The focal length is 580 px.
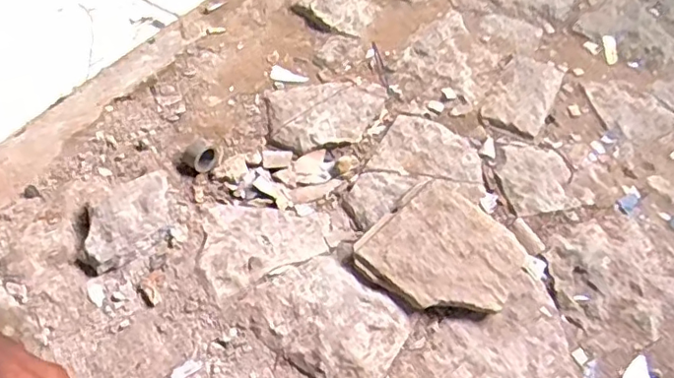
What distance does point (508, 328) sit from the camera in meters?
0.72

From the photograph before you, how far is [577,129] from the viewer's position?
0.91 meters

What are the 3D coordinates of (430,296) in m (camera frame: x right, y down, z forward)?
(0.113, 0.131, 0.711)

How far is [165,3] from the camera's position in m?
1.04

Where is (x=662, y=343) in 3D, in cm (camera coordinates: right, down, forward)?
(39.7, 18.8, 71.3)

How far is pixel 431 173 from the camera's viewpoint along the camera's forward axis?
2.793ft

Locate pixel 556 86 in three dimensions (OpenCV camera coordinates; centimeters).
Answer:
(35.4, -16.6, 94.2)

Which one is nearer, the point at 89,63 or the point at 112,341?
the point at 112,341

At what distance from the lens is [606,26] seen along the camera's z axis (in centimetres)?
100.4

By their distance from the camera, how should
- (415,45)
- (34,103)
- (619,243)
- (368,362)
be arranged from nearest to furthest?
(368,362) → (619,243) → (34,103) → (415,45)

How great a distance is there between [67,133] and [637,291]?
817 mm

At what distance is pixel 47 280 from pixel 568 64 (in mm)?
846

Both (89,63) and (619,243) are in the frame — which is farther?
(89,63)

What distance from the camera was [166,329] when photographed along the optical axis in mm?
690

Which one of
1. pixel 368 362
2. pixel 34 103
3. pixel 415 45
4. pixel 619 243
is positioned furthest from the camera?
pixel 415 45

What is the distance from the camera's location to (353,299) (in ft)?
2.34

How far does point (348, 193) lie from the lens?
83.8 centimetres

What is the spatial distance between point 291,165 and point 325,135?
70 millimetres

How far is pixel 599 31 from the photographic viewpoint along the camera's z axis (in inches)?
39.33

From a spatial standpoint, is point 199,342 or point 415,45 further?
point 415,45

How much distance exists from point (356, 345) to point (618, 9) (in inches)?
30.42

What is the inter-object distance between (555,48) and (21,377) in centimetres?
95.4

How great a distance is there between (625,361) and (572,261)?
0.446 ft
